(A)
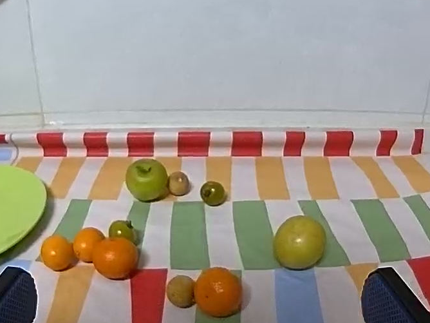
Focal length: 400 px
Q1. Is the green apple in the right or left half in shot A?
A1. left

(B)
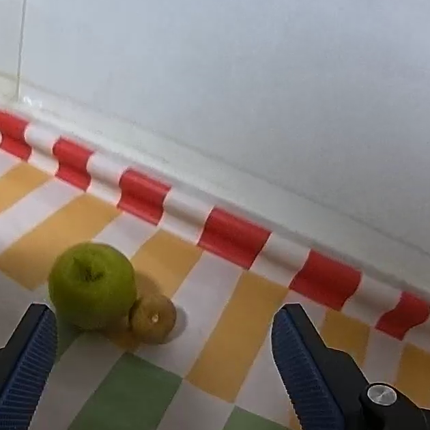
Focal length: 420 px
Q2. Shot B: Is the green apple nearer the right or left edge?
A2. left

